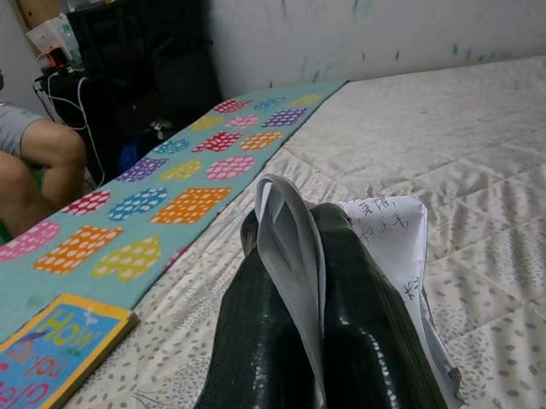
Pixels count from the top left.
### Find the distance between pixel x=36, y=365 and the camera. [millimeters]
410 millimeters

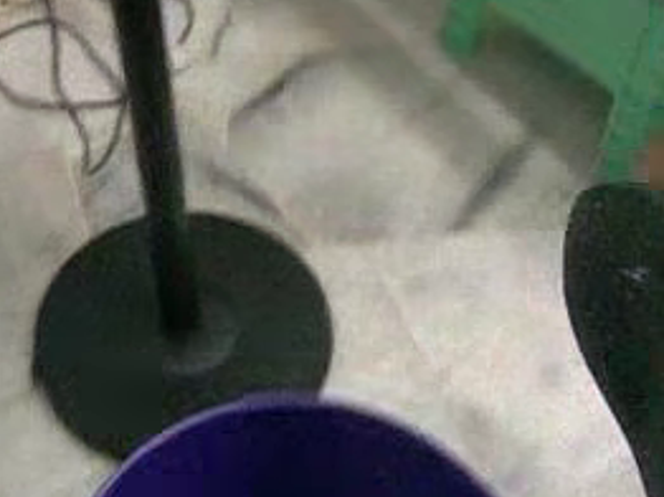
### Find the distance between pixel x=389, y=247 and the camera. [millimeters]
1085 millimeters

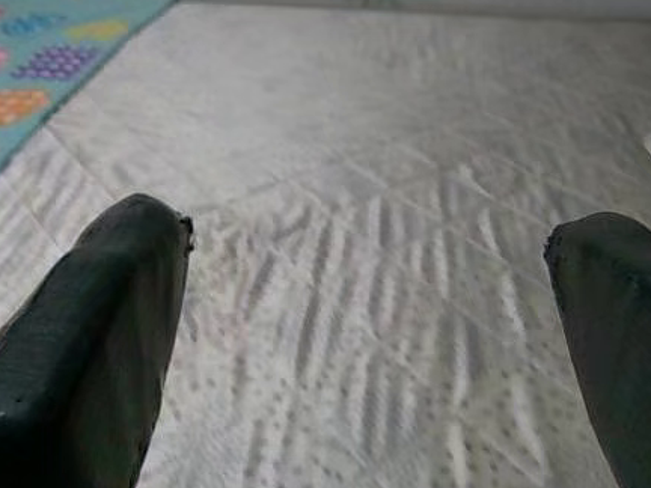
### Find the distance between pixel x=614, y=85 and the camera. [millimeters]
1000 millimeters

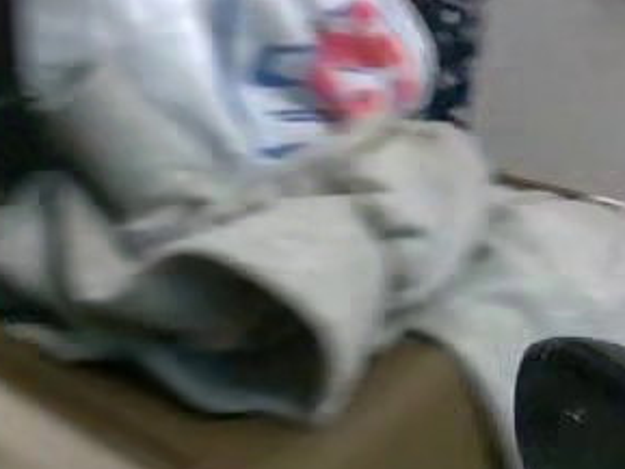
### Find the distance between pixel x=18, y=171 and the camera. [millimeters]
288 millimeters

